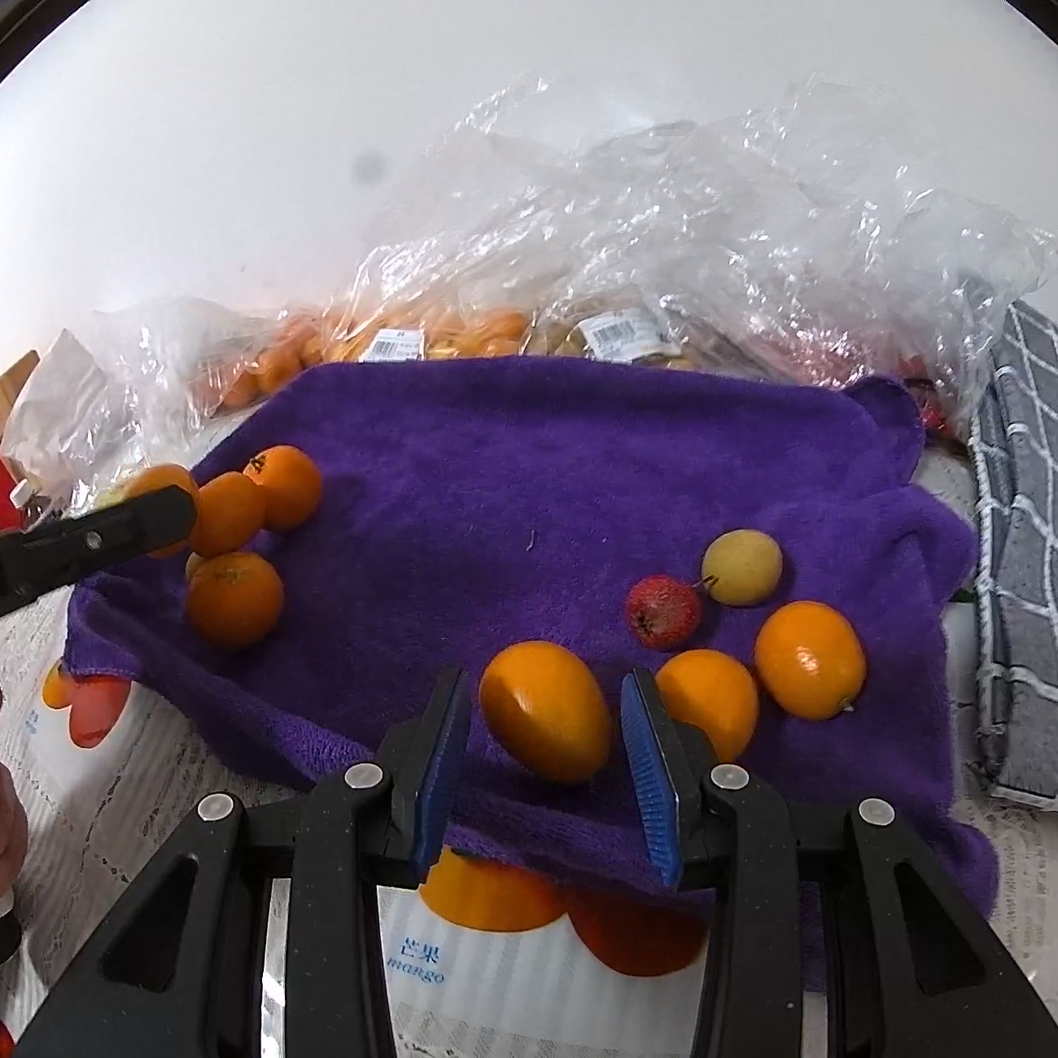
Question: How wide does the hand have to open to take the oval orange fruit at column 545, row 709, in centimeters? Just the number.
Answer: 4.0

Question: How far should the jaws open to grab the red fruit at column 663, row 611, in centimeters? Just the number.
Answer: 2.4

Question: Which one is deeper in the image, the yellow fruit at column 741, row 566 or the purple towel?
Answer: purple towel

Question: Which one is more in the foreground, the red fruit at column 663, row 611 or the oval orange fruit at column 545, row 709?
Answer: oval orange fruit

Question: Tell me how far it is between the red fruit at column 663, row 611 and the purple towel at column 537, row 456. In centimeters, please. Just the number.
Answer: 11.9

